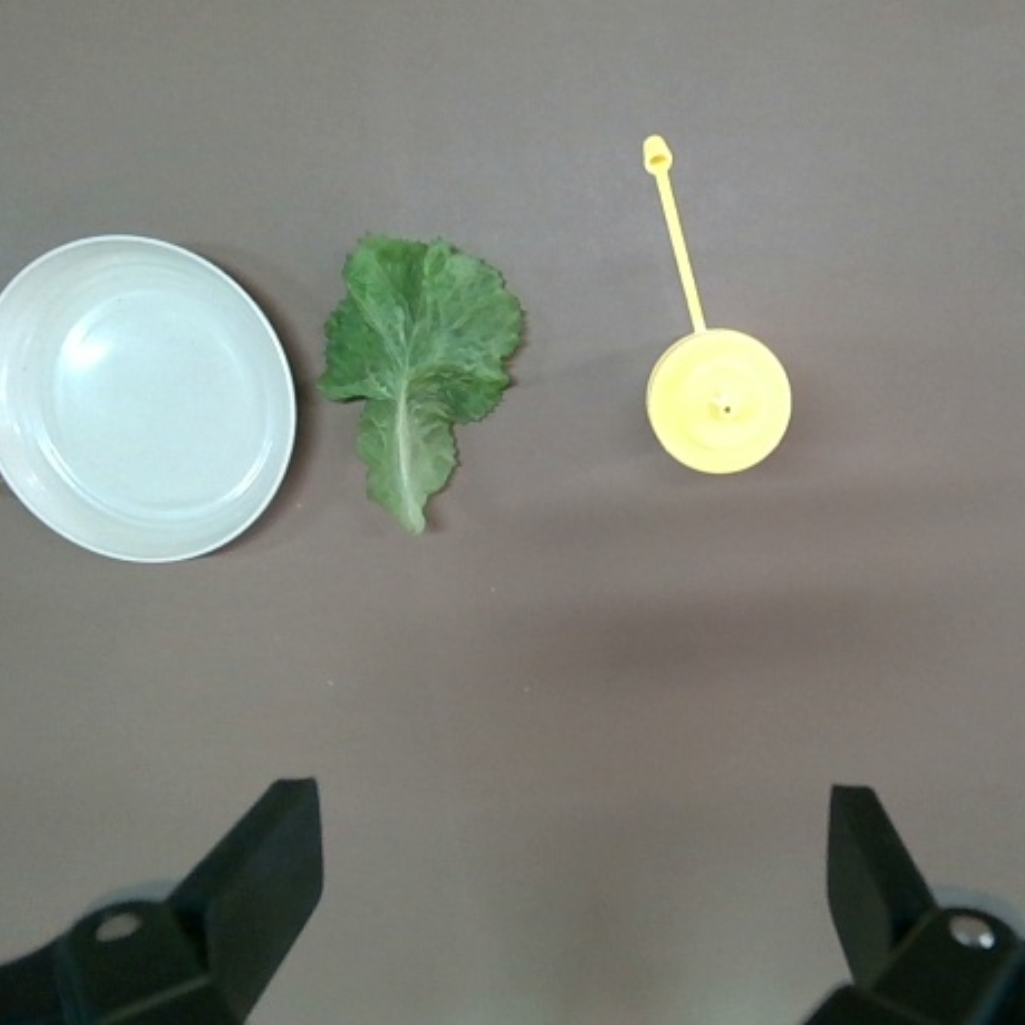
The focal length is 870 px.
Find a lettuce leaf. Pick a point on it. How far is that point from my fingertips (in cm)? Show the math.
Where the fingertips would meet: at (582, 807), depth ≈ 16.4 cm
Lettuce leaf: at (423, 333), depth ≈ 51.8 cm
Forward = object depth - fingertip depth = 51.8 - 16.4 = 35.4 cm
Right of the fingertips ≈ -11.9 cm
Down from the fingertips ≈ -15.5 cm
Straight-line distance = √(forward² + right² + down²) = √(35.4² + (-11.9)² + (-15.5)²) = 40.4 cm
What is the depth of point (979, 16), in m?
0.49
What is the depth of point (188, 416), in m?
0.54
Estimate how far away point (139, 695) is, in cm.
58.0
